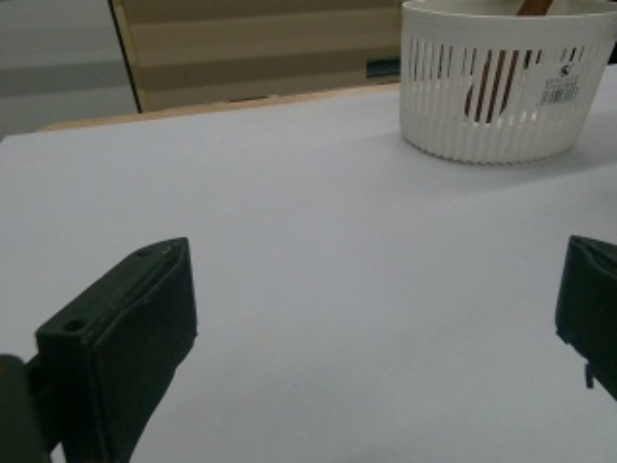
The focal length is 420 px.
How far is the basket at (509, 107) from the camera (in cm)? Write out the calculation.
Real size: about 13.6 cm
Edges: (402, 81), (598, 81)
Apparent size = 598 - 402 = 196 px
Depth = focal length * real size / apparent size = 420 * 13.6 / 196 = 29.1 cm
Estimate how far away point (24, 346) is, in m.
0.176
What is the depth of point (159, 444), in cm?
14.0
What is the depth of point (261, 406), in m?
0.151
